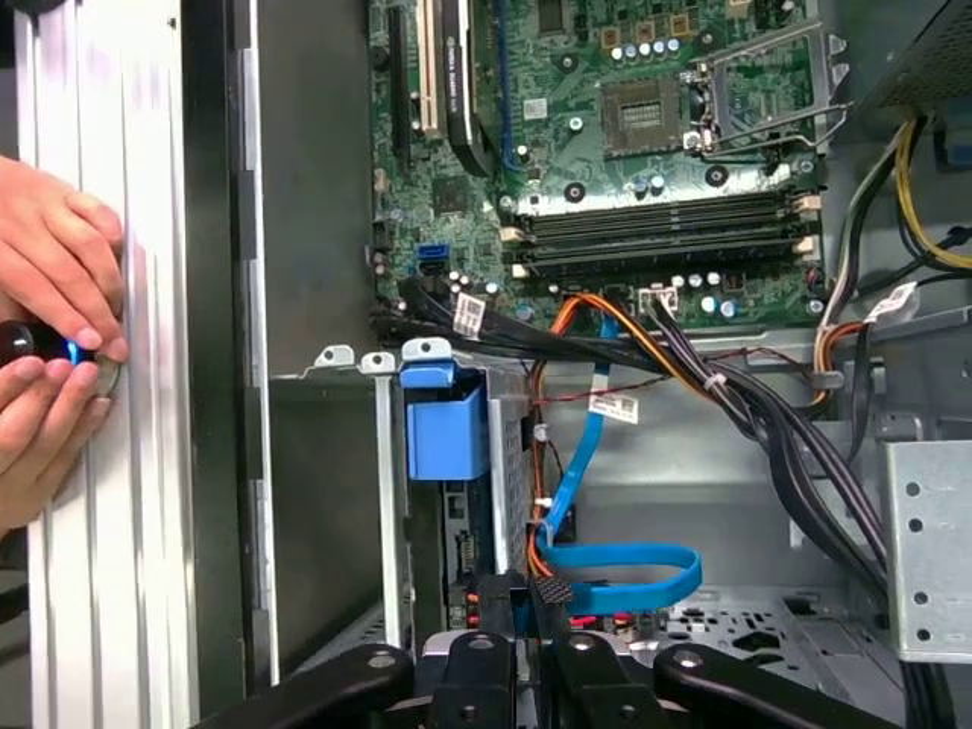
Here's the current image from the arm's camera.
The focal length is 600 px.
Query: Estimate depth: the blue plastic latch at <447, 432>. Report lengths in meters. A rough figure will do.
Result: About 0.20 meters from the camera.
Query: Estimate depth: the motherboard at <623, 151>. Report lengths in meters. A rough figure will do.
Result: About 0.33 meters from the camera.
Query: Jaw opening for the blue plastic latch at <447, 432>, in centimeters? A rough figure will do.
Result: Somewhere near 3 centimeters.
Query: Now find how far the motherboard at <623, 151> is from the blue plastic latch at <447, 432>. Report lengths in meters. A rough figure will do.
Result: Roughly 0.21 meters in a straight line.
